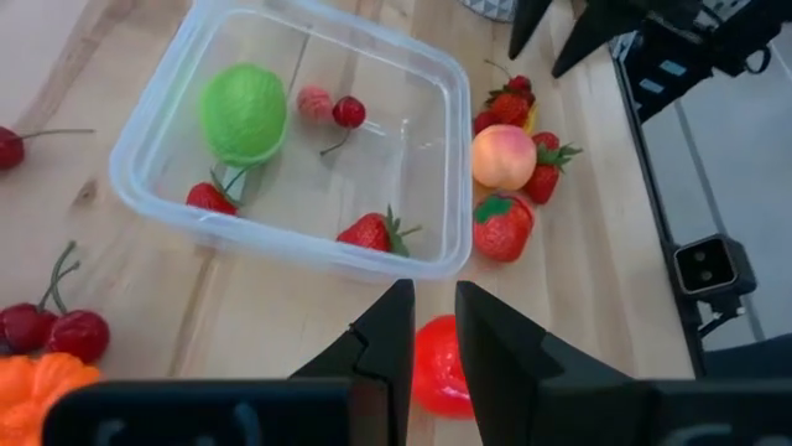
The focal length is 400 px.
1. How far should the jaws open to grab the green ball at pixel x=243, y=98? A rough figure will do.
49 millimeters
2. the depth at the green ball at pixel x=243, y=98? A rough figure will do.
220 millimeters
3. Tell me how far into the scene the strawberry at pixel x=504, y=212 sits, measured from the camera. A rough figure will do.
275 millimeters
